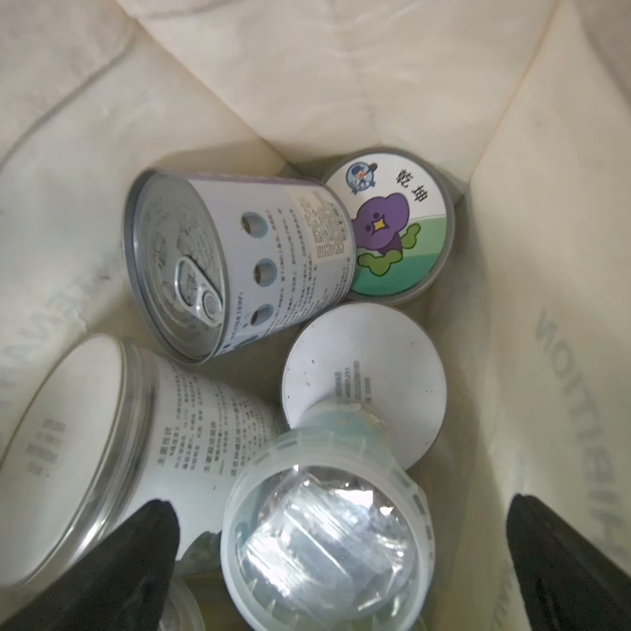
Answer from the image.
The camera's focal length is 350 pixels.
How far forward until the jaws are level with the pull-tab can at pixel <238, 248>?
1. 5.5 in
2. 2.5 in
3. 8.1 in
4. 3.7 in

2. 2.5 in

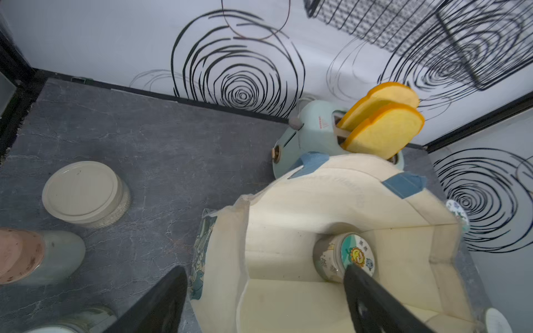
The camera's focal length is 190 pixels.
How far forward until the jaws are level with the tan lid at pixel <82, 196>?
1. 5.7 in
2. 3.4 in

1. 5.7 in

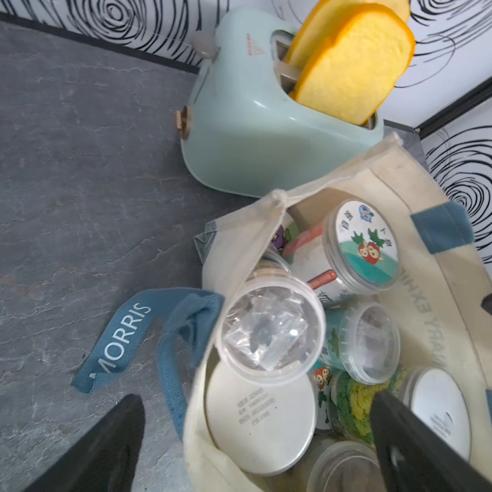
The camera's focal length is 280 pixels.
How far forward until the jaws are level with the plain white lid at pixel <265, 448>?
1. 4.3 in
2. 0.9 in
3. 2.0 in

3. 2.0 in

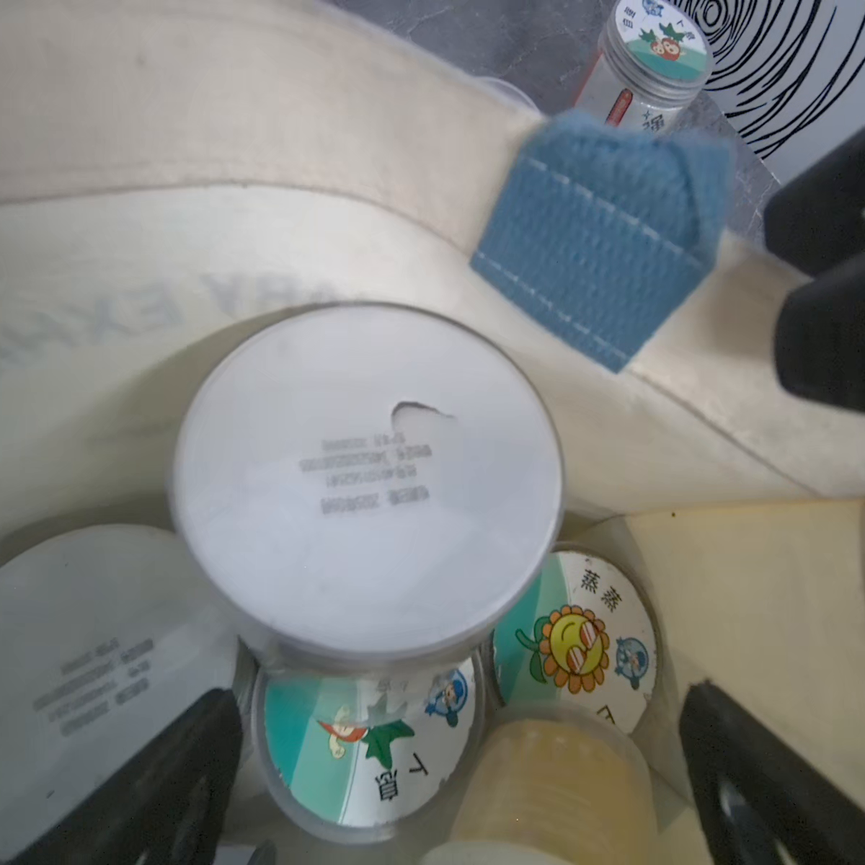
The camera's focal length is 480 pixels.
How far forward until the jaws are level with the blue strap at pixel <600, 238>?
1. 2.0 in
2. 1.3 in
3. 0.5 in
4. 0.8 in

2. 1.3 in

